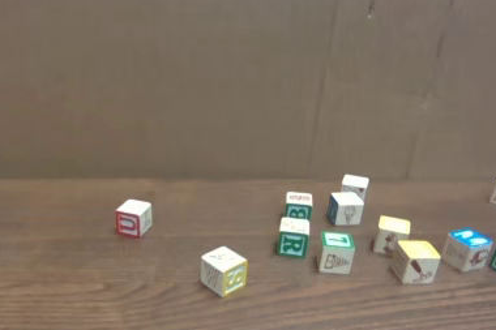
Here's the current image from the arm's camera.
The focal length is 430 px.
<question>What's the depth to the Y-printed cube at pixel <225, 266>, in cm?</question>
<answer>About 38 centimetres from the camera.</answer>
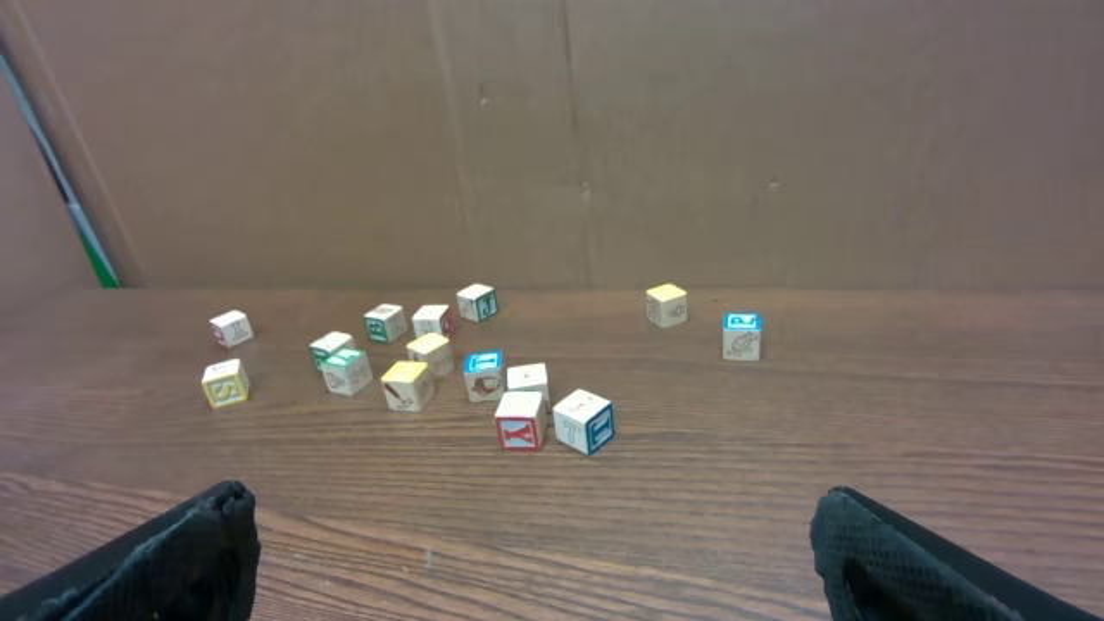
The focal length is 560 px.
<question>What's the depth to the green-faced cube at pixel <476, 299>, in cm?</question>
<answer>About 60 centimetres from the camera.</answer>
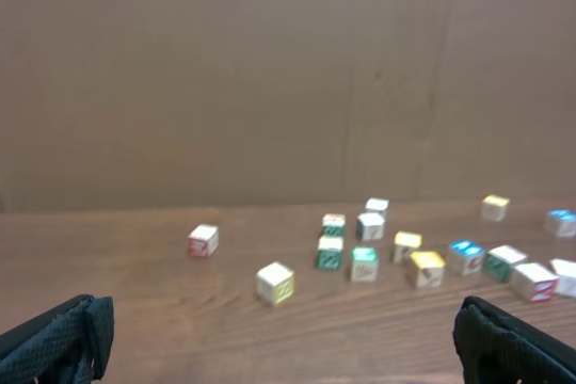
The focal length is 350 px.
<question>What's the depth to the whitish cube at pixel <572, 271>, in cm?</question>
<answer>About 40 centimetres from the camera.</answer>
